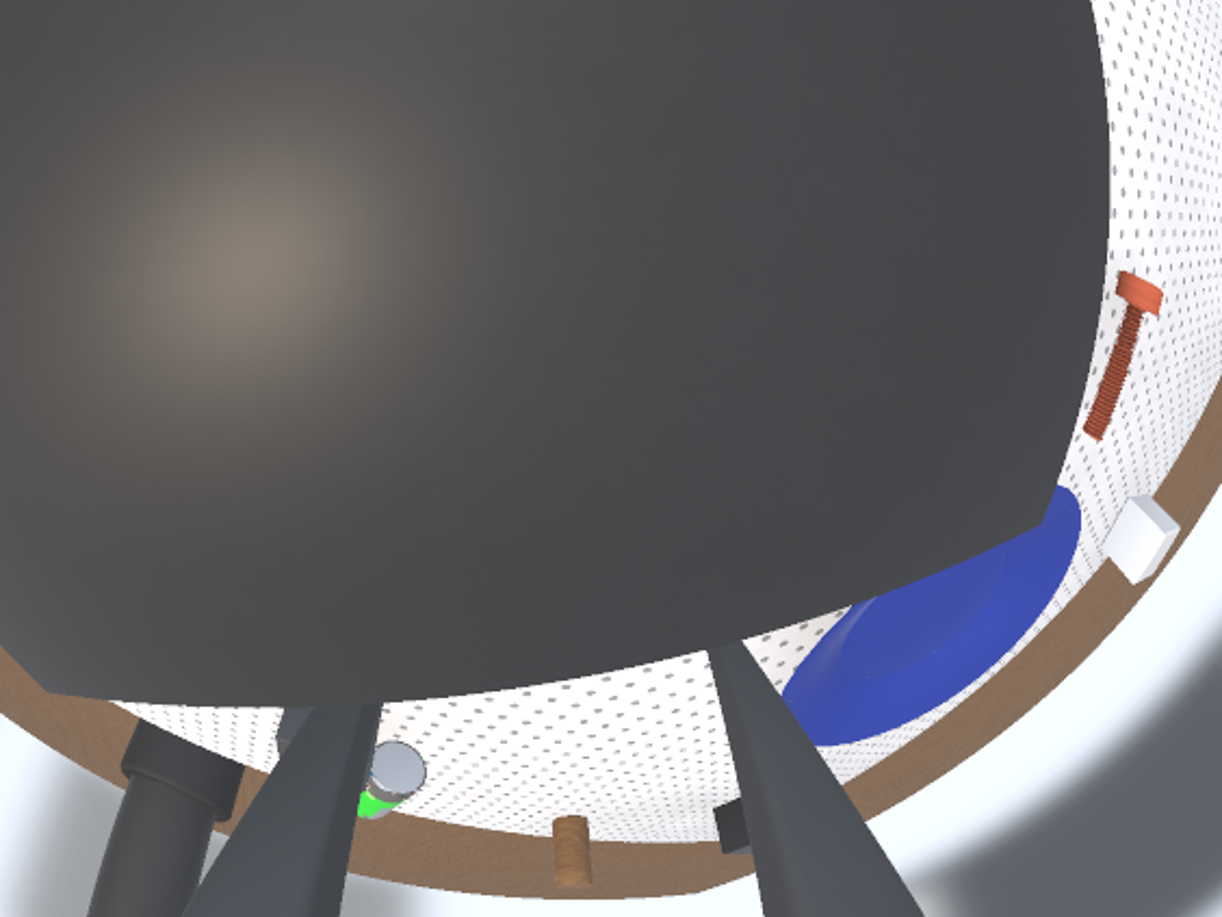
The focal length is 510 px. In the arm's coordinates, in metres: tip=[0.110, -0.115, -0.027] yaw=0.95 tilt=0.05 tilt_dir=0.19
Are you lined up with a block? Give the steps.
Block: pixel (1114, 538)
Where the gripper would land: (546, 557)
Error right in the image ≈ 0.307 m
Error up in the image ≈ -0.026 m, after correcting for the viewing angle (in raw pixels, the point is above the landing spot)
Image right, in the arm's axes = (cos(yaw), sin(yaw)) = (cos(0.95), sin(0.95)) = (0.582, 0.813)
Image up, in the arm's axes = (-sin(yaw), cos(yaw)) = (-0.813, 0.582)
Move = error right * image right + error up * image up = 0.307 * (0.582, 0.813) + (-0.026) * (-0.813, 0.582) = (0.200, 0.234) m
Target = tip + move = (0.110, -0.115) + (0.200, 0.234) = (0.310, 0.119) m
Length of the move = sqrt(0.200^2 + 0.234^2) = 0.308 m
Lined up (within 0.02 m)? 0.308 >= 0.02, so no
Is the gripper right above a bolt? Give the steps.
Bolt: pixel (1112, 371)
Where the gripper would land: (546, 557)
Error right in the image ≈ 0.192 m
Error up in the image ≈ 0.066 m
Image right, in the arm's axes = (cos(yaw), sin(yaw)) = (cos(0.95), sin(0.95)) = (0.582, 0.813)
Image up, in the arm's axes = (-sin(yaw), cos(yaw)) = (-0.813, 0.582)
Move = error right * image right + error up * image up = 0.192 * (0.582, 0.813) + 0.066 * (-0.813, 0.582) = (0.058, 0.195) m
Target = tip + move = (0.110, -0.115) + (0.058, 0.195) = (0.168, 0.080) m
Length of the move = sqrt(0.058^2 + 0.195^2) = 0.203 m
Lined up (within 0.02 m)? 0.203 >= 0.02, so no
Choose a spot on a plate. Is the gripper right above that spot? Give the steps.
Plate: pixel (930, 634)
Where the gripper would land: (546, 557)
Error right in the image ≈ 0.163 m
Error up in the image ≈ -0.060 m
Image right, in the arm's axes = (cos(yaw), sin(yaw)) = (cos(0.95), sin(0.95)) = (0.582, 0.813)
Image up, in the arm's axes = (-sin(yaw), cos(yaw)) = (-0.813, 0.582)
Move = error right * image right + error up * image up = 0.163 * (0.582, 0.813) + (-0.060) * (-0.813, 0.582) = (0.144, 0.098) m
Target = tip + move = (0.110, -0.115) + (0.144, 0.098) = (0.254, -0.017) m
Length of the move = sqrt(0.144^2 + 0.098^2) = 0.174 m
Lined up (within 0.02 m)? 0.174 >= 0.02, so no
